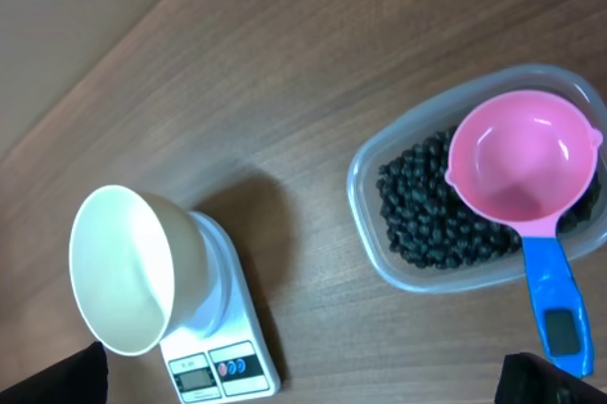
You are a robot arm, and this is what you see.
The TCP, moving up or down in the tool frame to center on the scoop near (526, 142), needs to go 0.4 in up.
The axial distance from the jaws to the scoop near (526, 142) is 6.9 in.
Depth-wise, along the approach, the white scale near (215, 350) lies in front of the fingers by 11.0 in.
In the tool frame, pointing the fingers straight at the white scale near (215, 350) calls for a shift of 4.1 in left and 9.7 in down.
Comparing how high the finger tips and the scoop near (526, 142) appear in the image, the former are lower.
